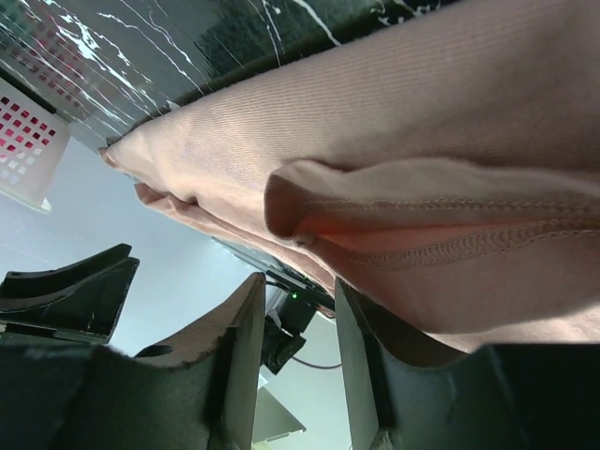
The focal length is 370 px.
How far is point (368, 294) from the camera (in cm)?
11.6
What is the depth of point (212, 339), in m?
0.079
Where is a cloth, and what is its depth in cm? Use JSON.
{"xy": [415, 163], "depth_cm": 7.3}
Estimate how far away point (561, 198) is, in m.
0.061
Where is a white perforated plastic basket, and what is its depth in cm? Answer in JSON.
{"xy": [34, 136], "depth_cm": 41.9}
